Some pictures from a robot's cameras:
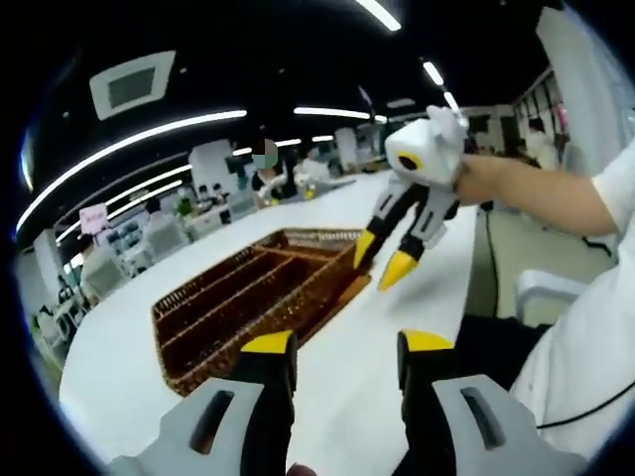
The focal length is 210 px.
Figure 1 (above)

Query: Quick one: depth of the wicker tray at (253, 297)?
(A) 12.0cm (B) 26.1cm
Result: (B)
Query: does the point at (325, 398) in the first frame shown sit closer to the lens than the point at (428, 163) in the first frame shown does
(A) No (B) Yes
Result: (B)
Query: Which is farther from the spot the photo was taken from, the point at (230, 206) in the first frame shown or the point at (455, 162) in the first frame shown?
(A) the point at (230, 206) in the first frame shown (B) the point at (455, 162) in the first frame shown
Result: (A)
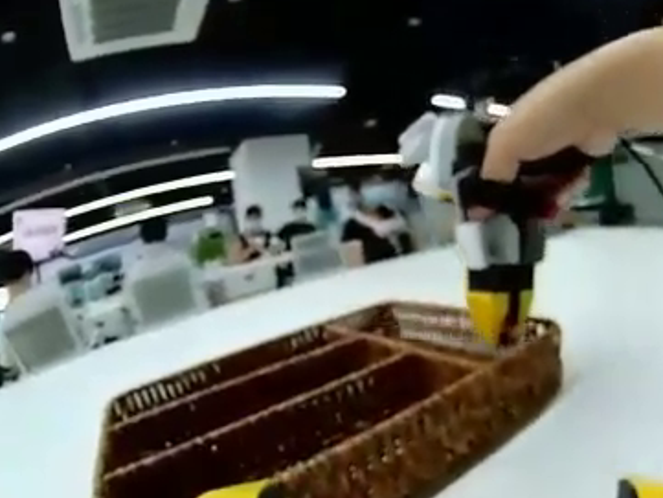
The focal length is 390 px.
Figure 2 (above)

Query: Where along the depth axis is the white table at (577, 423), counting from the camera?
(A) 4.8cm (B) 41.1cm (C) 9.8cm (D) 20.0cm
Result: (D)
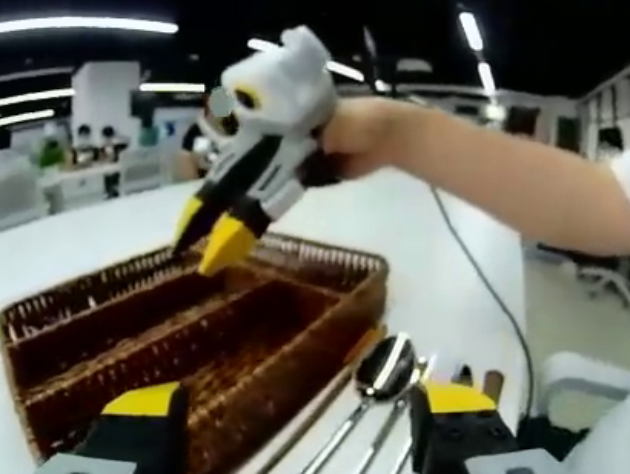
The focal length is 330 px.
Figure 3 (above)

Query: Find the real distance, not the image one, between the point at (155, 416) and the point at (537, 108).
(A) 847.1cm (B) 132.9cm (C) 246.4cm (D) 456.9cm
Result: (D)
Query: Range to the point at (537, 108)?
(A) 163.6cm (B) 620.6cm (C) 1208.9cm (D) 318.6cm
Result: (D)
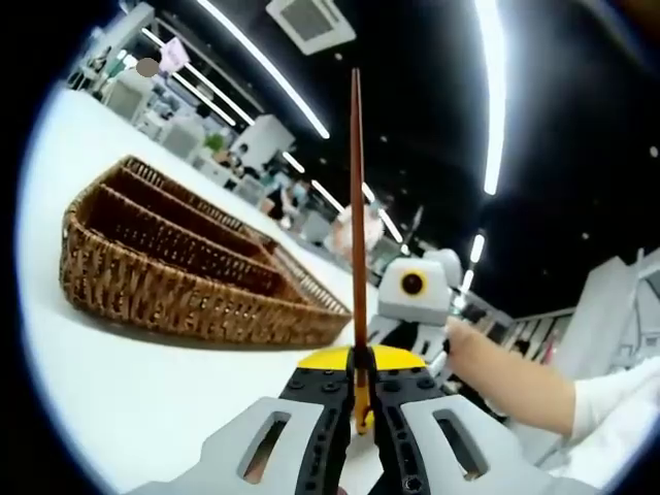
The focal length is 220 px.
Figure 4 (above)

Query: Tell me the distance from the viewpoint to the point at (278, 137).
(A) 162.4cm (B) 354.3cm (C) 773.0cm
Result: (B)
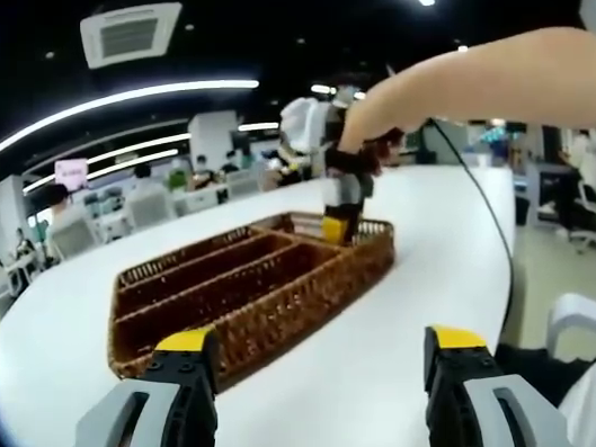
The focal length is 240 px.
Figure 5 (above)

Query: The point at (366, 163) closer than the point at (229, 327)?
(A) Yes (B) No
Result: (B)
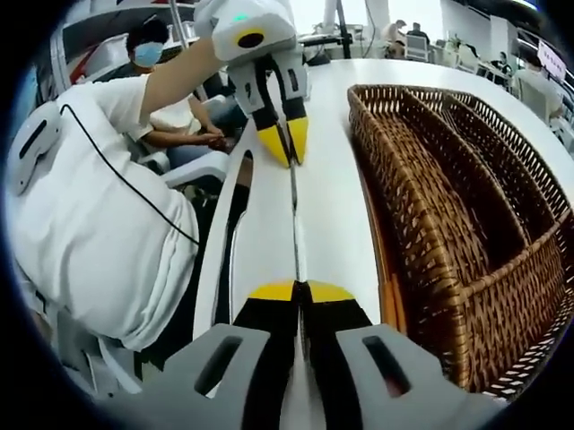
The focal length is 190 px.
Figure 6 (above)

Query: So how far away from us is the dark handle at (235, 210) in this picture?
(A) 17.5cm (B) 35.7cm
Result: (A)
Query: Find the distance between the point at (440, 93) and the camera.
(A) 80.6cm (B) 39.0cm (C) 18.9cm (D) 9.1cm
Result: (C)
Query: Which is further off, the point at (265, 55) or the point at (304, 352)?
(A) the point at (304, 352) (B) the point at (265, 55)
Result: (B)
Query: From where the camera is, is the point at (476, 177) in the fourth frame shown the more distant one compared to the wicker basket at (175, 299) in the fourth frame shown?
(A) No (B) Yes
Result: (B)
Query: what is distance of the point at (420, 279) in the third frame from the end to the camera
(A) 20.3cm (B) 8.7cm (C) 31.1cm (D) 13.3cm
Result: (A)
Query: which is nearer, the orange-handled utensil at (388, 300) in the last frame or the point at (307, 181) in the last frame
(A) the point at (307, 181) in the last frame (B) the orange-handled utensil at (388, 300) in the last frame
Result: (B)
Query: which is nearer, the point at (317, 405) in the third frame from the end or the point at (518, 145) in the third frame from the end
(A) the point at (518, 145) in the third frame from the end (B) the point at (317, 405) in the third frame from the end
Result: (B)
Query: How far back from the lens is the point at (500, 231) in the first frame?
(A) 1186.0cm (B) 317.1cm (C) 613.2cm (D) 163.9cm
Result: (D)
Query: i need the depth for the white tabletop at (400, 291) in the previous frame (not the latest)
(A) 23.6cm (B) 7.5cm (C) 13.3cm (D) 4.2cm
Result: (A)
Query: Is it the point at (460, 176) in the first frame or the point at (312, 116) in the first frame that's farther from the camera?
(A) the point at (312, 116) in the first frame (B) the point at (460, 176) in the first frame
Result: (A)
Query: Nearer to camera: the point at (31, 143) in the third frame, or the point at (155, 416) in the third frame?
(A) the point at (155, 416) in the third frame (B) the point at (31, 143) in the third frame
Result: (A)
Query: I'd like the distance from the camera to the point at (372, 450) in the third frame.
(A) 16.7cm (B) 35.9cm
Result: (A)
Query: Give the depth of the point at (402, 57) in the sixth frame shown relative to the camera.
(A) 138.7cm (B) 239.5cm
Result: (B)
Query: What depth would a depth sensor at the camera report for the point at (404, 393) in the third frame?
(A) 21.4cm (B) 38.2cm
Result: (A)
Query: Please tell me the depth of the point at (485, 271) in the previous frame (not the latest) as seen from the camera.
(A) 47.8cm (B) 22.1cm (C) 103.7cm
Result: (B)
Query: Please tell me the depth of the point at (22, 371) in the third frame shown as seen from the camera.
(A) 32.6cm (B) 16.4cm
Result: (B)
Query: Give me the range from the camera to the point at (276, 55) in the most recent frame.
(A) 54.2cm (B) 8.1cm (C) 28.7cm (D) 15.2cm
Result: (D)
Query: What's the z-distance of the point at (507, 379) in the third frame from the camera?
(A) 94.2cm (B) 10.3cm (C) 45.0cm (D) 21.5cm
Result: (D)
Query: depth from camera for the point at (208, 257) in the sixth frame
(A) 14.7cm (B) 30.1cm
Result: (A)
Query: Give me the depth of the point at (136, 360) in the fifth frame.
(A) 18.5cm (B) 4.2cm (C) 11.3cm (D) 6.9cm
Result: (C)
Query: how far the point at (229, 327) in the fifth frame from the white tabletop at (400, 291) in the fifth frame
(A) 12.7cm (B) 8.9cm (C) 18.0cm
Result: (C)
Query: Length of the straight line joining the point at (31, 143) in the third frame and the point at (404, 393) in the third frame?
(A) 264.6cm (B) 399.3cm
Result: (B)
